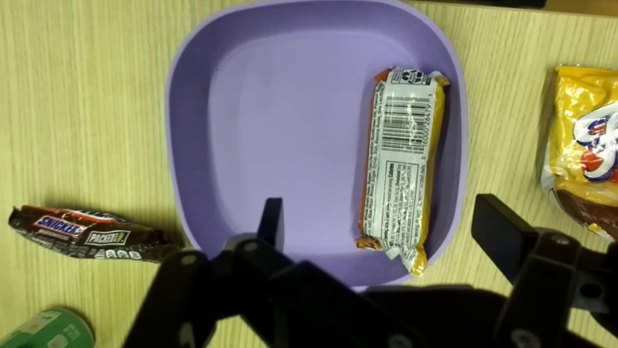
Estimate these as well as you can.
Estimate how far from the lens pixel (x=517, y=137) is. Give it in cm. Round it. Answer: 23 centimetres.
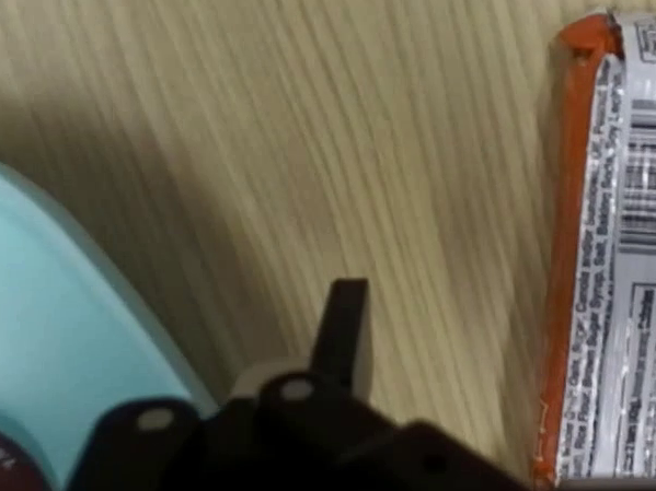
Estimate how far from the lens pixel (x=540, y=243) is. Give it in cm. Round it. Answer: 19 centimetres.
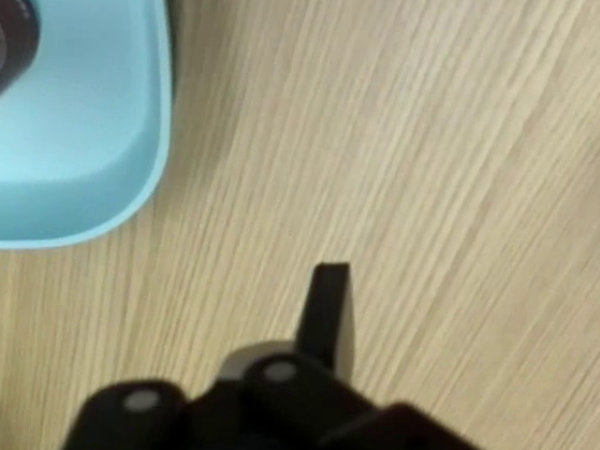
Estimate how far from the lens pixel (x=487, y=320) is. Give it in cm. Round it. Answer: 37 centimetres.
